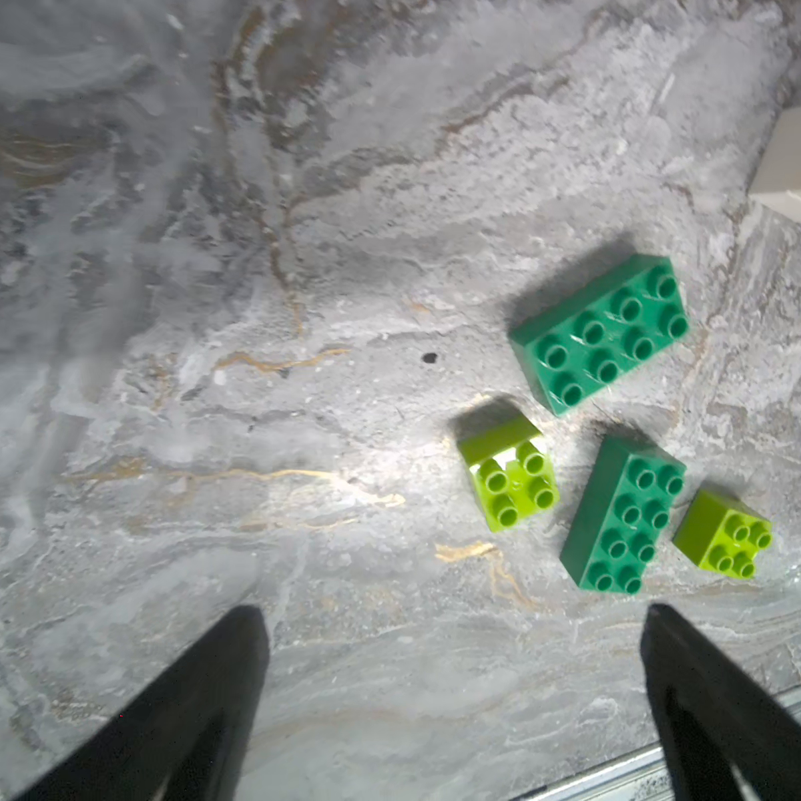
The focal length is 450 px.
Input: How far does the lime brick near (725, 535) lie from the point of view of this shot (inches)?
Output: roughly 8.3 inches
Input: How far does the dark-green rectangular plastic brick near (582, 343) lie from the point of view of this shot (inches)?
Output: roughly 6.3 inches
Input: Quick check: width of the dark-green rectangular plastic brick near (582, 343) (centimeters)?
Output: roughly 3.4 centimeters
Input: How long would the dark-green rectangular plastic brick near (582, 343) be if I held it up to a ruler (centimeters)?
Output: roughly 6.2 centimeters
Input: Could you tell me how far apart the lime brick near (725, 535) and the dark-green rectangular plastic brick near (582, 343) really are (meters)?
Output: roughly 0.125 meters
